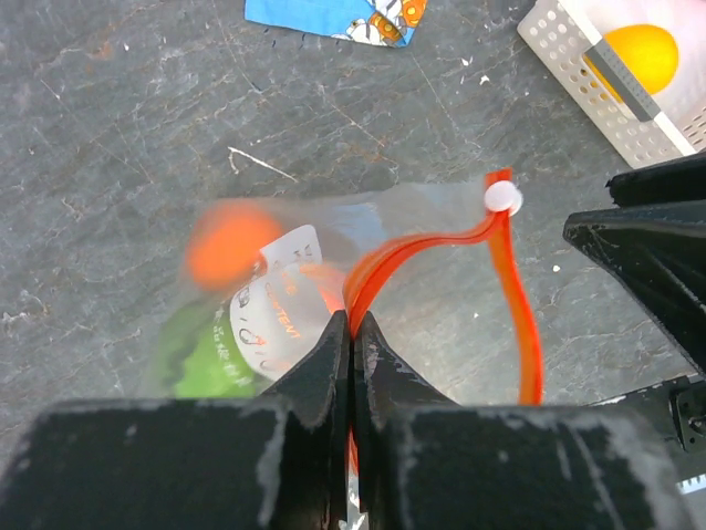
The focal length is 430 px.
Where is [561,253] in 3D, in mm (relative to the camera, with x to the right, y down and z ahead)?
(213, -11, 437)

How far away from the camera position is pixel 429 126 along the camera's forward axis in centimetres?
41.4

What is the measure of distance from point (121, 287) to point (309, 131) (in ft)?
0.725

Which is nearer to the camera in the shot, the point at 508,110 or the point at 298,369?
the point at 298,369

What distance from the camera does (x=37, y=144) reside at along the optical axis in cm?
37.3

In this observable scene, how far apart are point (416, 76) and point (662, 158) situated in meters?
0.242

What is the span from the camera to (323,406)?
7.2 cm

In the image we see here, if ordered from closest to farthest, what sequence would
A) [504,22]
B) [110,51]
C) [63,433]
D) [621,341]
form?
1. [63,433]
2. [110,51]
3. [504,22]
4. [621,341]

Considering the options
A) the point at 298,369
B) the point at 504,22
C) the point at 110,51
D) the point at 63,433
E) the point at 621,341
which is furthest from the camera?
the point at 621,341

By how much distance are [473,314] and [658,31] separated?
30.7 centimetres

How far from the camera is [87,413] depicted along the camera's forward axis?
3.4 cm

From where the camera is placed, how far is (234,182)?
1.294 feet

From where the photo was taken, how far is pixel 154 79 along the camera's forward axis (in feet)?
1.254

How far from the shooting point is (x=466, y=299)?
16.78 inches

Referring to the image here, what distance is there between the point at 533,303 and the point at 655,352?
15.3 centimetres

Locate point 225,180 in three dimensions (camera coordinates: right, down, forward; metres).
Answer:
(-0.116, -0.076, 0.393)

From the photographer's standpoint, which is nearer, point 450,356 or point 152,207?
point 152,207

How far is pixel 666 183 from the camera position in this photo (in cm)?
16.2

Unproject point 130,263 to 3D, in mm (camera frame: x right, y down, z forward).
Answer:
(-199, -1, 387)

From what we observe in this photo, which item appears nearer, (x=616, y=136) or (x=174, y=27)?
(x=174, y=27)

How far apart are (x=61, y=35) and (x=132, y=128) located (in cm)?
9.6

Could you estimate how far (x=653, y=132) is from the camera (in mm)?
371

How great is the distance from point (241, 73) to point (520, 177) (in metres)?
0.285
